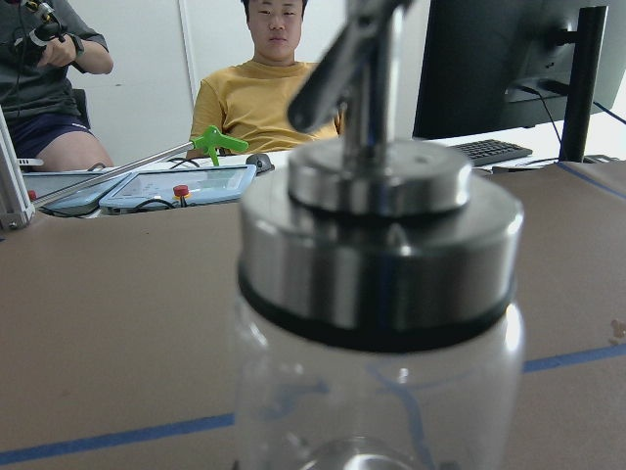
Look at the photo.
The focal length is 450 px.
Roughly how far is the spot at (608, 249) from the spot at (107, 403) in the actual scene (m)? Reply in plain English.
The segment joining the spot at (608, 249) and the spot at (107, 403) has a length of 0.485 m.

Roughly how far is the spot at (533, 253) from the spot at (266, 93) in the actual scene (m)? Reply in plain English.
The segment joining the spot at (533, 253) and the spot at (266, 93) has a length of 1.140 m.

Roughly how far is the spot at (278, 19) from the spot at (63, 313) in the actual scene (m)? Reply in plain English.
The segment joining the spot at (278, 19) and the spot at (63, 313) has a length of 1.271 m.

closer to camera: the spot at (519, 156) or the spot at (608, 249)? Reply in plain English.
Comparing how far the spot at (519, 156) and the spot at (608, 249) are from the camera, the nearer is the spot at (608, 249).

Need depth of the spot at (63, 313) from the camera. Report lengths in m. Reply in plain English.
Measured from the camera, the spot at (63, 313) is 0.405 m away.

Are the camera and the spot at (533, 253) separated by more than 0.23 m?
Yes

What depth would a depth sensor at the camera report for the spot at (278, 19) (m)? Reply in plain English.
The spot at (278, 19) lies at roughly 1.427 m from the camera.

